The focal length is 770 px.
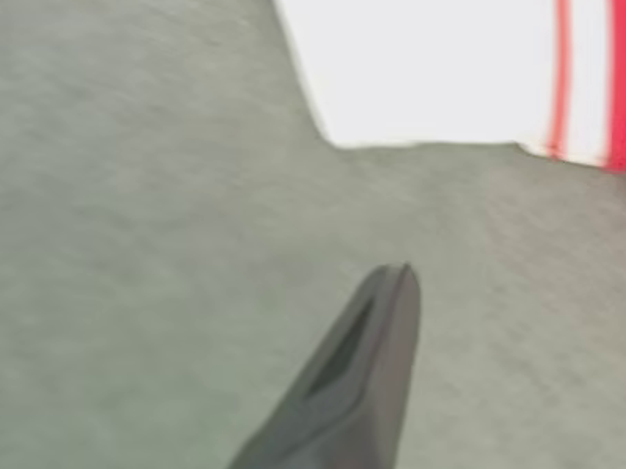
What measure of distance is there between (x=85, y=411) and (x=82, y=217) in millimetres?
40

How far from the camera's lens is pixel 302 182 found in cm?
18.9

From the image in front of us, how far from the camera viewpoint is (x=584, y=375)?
0.184 meters

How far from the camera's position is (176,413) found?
186 mm

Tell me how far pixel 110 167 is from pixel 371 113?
5.6 cm

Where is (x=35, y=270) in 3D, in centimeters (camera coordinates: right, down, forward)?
(-5.5, 0.7, 19.0)

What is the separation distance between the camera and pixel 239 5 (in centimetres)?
19.4

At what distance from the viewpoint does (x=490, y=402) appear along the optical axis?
184 millimetres

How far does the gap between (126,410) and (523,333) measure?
0.086 m

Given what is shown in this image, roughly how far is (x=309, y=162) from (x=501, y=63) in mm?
52

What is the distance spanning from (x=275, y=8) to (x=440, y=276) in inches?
2.94

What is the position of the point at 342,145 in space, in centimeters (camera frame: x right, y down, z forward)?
(0.6, -2.1, 18.9)

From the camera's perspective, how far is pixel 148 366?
18.7 cm

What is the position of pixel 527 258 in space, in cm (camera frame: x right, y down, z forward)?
(5.0, 0.6, 18.6)

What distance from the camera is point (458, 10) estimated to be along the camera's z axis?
19.2 cm

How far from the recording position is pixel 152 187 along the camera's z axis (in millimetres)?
190

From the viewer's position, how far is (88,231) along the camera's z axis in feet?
0.623

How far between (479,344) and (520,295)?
0.015 m
